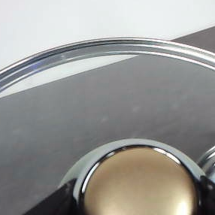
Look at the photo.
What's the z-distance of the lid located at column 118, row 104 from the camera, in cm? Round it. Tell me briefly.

About 73 centimetres.

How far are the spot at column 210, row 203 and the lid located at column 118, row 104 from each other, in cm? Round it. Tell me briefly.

I get 63 centimetres.

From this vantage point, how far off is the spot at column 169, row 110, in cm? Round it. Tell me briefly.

The depth is 67 centimetres.

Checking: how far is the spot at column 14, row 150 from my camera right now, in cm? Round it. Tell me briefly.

Depth: 71 centimetres.

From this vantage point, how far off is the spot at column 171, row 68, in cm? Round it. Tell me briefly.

Estimated at 77 centimetres.

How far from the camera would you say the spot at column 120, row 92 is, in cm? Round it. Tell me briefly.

The depth is 76 centimetres.

